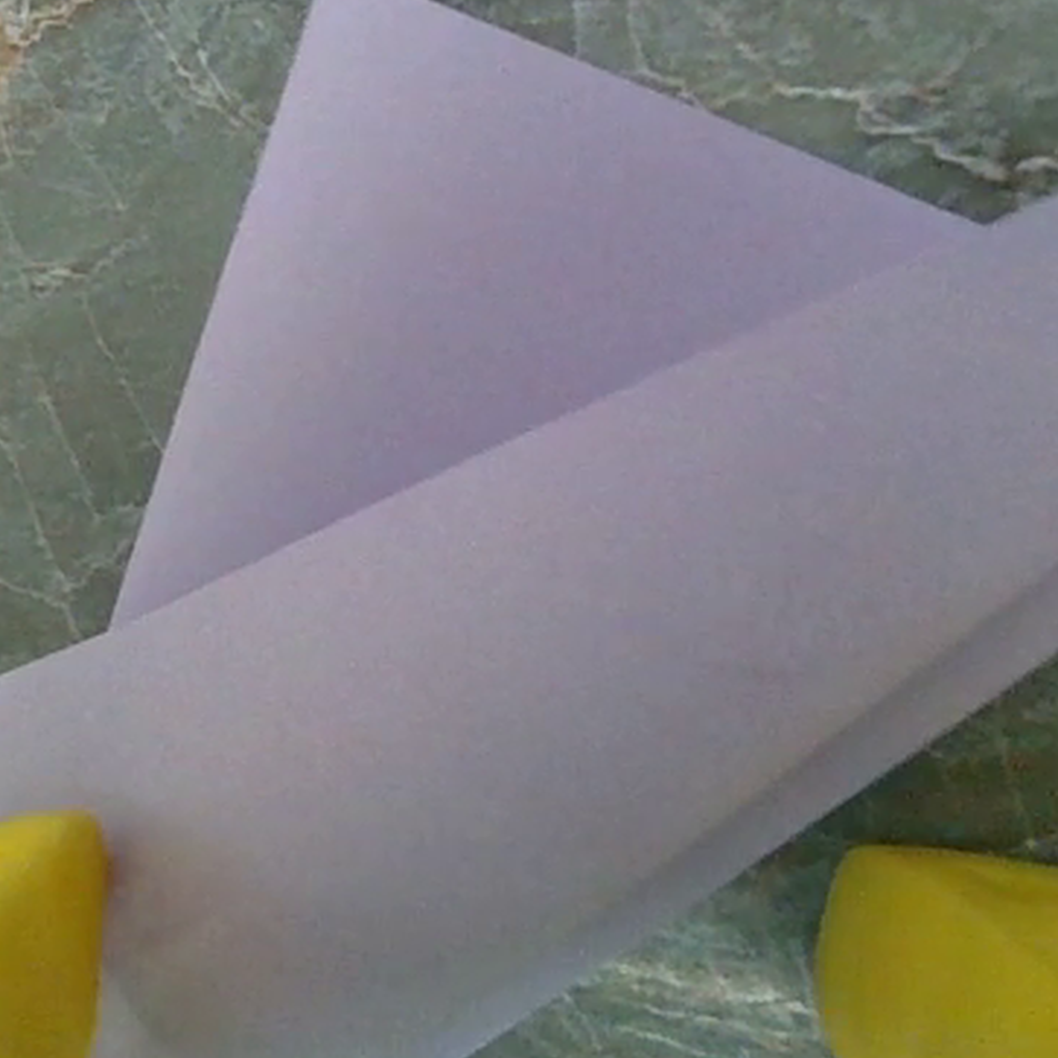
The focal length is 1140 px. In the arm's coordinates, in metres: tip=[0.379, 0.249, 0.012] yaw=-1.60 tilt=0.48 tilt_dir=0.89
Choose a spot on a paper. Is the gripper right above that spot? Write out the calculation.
Paper: pixel (709, 625)
Spot straight below the gripper: (491, 867)
Offset right in the picture ≈ 0.017 m
Offset up in the picture ≈ 0.024 m
Picture right, in the arm's axes = (cos(yaw), sin(yaw)) = (cos(-1.60), sin(-1.60)) = (-0.029, -1.000)
Picture up, in the arm's axes = (-sin(yaw), cos(yaw)) = (1.000, -0.029)
Move = offset right · picture right + offset up · picture up = 0.017 · (-0.029, -1.000) + 0.024 · (1.000, -0.029) = (0.024, -0.018) m
Target = tip + move = (0.379, 0.249) + (0.024, -0.018) = (0.403, 0.231) m
Distance to move = √(0.024² + (-0.018)²) = 0.030 m
Lined up (within 0.02 m)? 0.030 ≥ 0.02, so no
